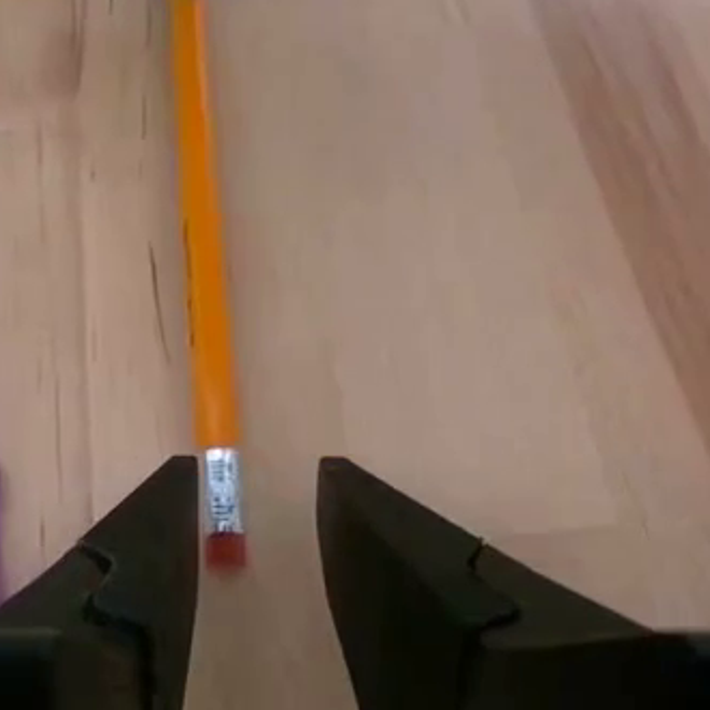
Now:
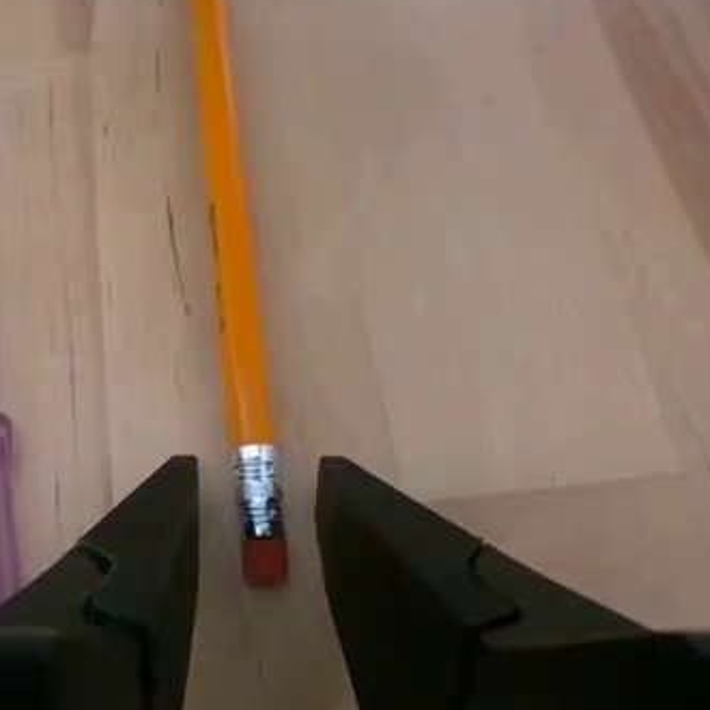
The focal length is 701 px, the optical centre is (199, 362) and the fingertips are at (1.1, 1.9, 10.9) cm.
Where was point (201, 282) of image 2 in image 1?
[179, 325]
